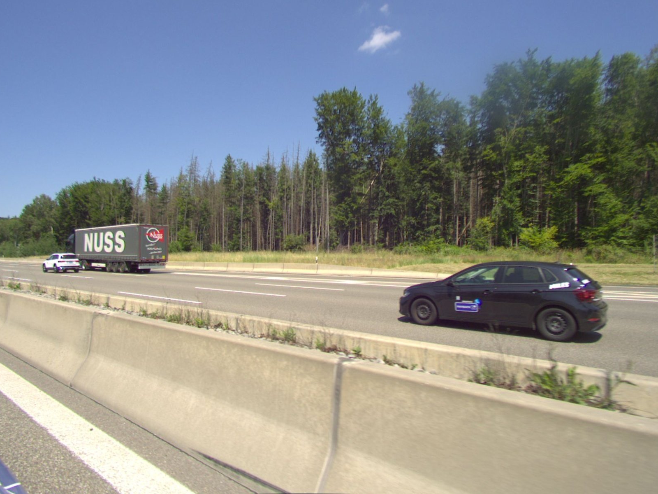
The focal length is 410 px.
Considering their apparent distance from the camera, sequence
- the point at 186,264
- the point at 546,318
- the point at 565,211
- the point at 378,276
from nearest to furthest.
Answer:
1. the point at 546,318
2. the point at 378,276
3. the point at 186,264
4. the point at 565,211

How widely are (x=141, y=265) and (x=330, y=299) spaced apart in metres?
23.5

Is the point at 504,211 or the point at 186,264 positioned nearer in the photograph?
the point at 186,264

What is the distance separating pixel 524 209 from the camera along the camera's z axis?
183 ft

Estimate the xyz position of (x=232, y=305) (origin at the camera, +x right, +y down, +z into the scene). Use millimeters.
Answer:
(-3040, 1785, 12644)

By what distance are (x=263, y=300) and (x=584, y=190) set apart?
48271mm

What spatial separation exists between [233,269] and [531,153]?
143 ft

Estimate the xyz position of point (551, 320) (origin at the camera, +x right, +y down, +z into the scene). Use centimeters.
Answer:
(404, 131, 775)

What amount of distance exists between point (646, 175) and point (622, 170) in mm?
13860

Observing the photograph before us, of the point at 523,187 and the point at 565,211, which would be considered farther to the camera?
the point at 523,187

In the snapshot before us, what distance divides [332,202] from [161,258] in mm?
49704

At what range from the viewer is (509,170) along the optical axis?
5216 cm

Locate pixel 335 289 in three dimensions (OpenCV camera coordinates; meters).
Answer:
(0.27, 1.94, 19.21)

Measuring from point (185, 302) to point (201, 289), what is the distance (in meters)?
6.14

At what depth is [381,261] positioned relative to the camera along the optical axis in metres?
36.9

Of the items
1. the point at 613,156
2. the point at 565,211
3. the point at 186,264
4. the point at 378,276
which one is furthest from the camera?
the point at 565,211

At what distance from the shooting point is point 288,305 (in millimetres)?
12811

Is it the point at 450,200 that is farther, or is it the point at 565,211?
the point at 450,200

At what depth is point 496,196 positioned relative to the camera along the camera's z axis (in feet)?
198

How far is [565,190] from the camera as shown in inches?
1939

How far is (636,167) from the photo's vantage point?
47.5 metres

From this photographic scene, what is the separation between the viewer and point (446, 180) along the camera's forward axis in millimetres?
60448

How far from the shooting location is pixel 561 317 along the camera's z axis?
7588 mm
